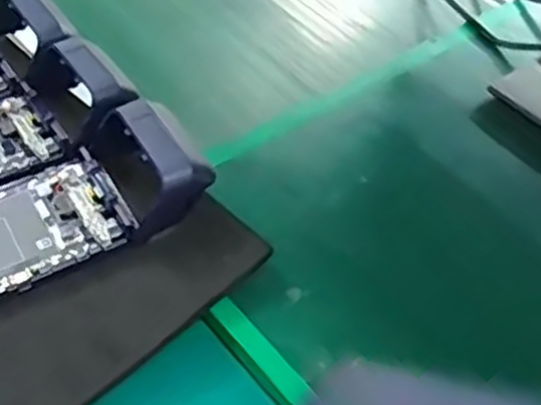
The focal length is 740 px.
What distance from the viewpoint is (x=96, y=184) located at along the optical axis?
0.481 metres

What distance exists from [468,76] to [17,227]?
1.323 feet

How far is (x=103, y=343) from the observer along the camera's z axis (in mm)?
426

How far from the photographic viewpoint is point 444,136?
648 millimetres

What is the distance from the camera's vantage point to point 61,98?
56.4 cm

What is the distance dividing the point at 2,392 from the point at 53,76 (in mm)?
259

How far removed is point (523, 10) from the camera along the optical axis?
76.1cm

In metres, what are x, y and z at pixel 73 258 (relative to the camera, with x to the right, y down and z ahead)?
(-0.123, 0.035, 0.445)

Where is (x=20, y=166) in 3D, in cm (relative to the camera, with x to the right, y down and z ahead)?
(-17.4, -2.5, 48.9)

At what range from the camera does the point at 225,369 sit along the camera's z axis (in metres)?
0.449

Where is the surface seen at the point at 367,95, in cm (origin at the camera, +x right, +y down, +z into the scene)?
(6.9, -8.4, 63.3)

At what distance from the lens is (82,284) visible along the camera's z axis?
1.474 feet

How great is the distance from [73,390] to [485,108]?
427 millimetres

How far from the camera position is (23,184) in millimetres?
478

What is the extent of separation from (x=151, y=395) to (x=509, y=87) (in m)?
0.395

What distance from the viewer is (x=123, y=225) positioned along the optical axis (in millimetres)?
464

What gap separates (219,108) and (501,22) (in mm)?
314
